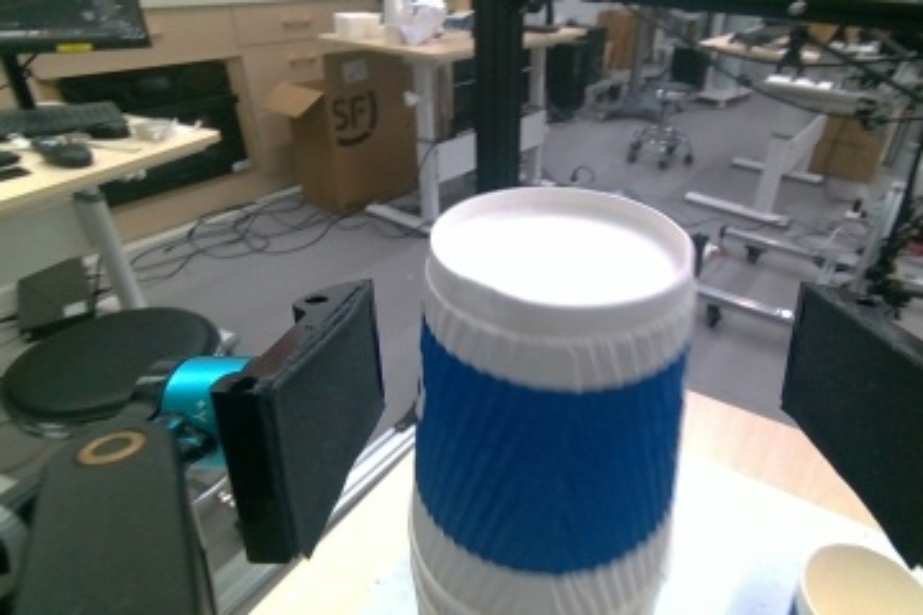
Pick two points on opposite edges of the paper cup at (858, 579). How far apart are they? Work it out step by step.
Physical size ≈ 7.3 cm
Opposite edges: (801, 579), (916, 579)
Size in pixels = 916 − 801 = 115 px
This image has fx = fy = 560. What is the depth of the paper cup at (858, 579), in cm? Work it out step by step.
Depth = focal length × physical size ÷ size in pixels = 560 × 7.3 ÷ 115 = 35.5 cm
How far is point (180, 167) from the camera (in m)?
2.228
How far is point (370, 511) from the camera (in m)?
0.483
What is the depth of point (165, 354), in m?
0.961
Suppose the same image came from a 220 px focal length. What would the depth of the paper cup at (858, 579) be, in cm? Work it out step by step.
Depth = focal length × physical size ÷ size in pixels = 220 × 7.3 ÷ 115 = 14.0 cm
